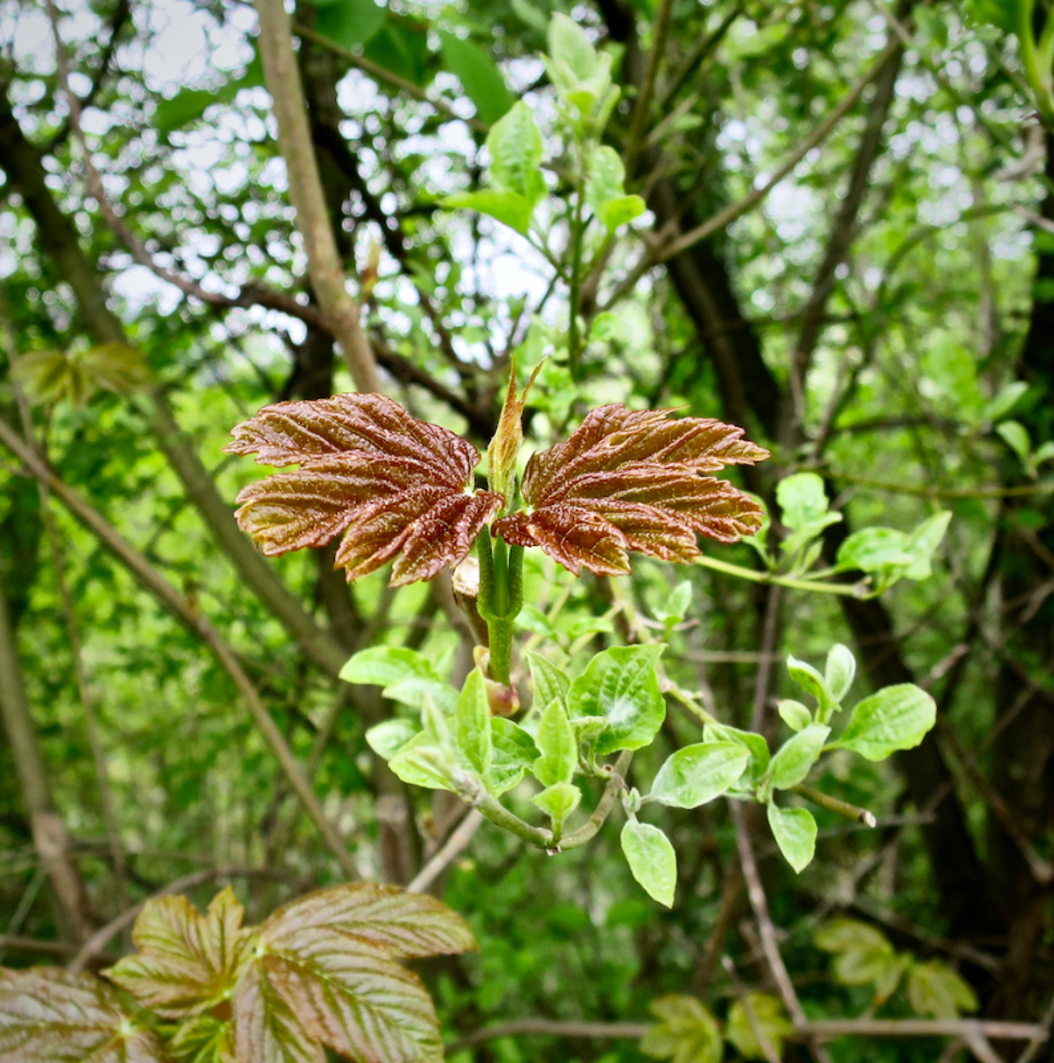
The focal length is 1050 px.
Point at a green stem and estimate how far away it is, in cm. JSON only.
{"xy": [576, 271], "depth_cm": 28.3}
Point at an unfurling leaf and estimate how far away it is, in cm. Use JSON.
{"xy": [362, 486], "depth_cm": 18.4}
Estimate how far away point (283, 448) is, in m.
0.18
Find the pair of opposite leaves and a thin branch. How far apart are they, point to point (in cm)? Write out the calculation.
Pair of opposite leaves: pixel (441, 506), depth ≈ 18.3 cm
Thin branch: pixel (758, 194), depth ≈ 45.5 cm
Difference in the image plane ≈ 18.3 cm
Depth difference = 45.5 - 18.3 = 27.2 cm
Distance = √(difference in the image plane² + depth difference²) = √(18.3² + 27.2²) = 32.8 cm
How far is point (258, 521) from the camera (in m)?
0.18
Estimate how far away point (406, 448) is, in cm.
18.9
